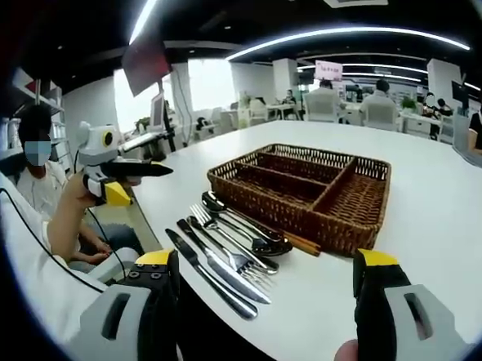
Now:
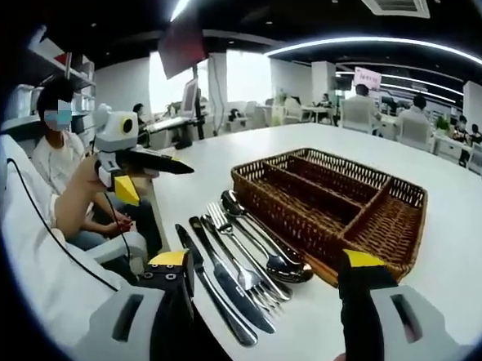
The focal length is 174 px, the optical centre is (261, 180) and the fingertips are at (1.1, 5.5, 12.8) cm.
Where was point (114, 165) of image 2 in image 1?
[102, 175]
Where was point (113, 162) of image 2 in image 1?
[100, 173]
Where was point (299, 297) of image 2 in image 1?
[285, 269]
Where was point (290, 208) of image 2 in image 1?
[263, 195]
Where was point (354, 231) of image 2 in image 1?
[324, 206]
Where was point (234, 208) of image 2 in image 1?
[215, 206]
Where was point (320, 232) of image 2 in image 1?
[292, 211]
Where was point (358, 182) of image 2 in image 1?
[323, 166]
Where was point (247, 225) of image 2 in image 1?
[229, 218]
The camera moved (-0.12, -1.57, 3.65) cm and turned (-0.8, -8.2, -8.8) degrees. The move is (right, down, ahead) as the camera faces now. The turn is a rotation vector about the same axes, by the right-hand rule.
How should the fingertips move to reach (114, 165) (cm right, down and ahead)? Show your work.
Same point in image 1: (102, 175)
Lens distortion: too large to triangulate
Depth by eye ≈ 18.7 cm
Right of the camera ≈ -21.7 cm
Down from the camera ≈ -2.3 cm
From the fingertips = (right, down, depth) - fingertips = (-21.7, -2.3, 18.7) - (1.1, 5.5, 12.8) = (-22.8, -7.8, 5.9) cm
If I closed now, would that point be between the fingertips? no
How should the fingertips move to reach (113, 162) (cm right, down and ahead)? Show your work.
Same point in image 1: (100, 173)
Lens distortion: too large to triangulate
Depth by eye ≈ 18.8 cm
Right of the camera ≈ -22.3 cm
Down from the camera ≈ -2.7 cm
From the fingertips = (right, down, depth) - fingertips = (-22.3, -2.7, 18.8) - (1.1, 5.5, 12.8) = (-23.4, -8.2, 6.0) cm
If I closed now, would that point be between the fingertips? no
